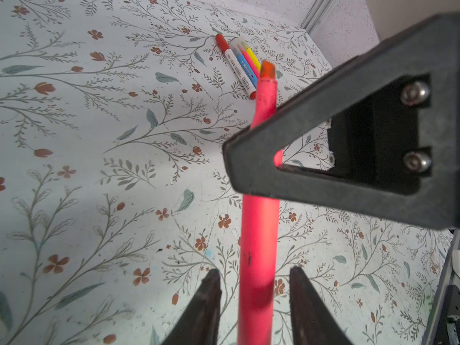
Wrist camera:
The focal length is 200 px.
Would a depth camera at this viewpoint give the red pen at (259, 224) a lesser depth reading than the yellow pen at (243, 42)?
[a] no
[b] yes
[b]
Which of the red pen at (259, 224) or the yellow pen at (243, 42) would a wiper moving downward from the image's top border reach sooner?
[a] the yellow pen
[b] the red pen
[a]
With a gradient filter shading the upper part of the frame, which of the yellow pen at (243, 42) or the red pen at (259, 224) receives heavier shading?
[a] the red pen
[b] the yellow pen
[b]
